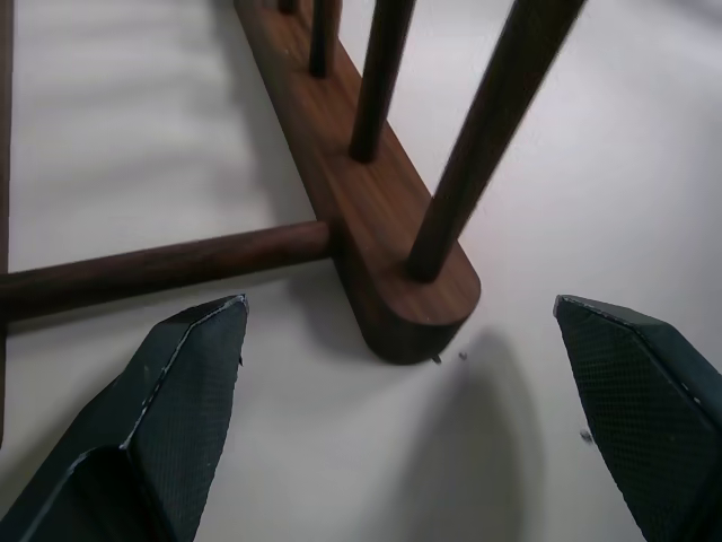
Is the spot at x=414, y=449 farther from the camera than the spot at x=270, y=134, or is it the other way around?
spot at x=270, y=134

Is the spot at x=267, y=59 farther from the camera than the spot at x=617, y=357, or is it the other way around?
spot at x=267, y=59

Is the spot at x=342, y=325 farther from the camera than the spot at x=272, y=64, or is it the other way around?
spot at x=272, y=64

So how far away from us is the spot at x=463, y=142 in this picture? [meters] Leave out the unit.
0.070

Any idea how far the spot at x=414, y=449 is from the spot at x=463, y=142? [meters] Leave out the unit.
0.059

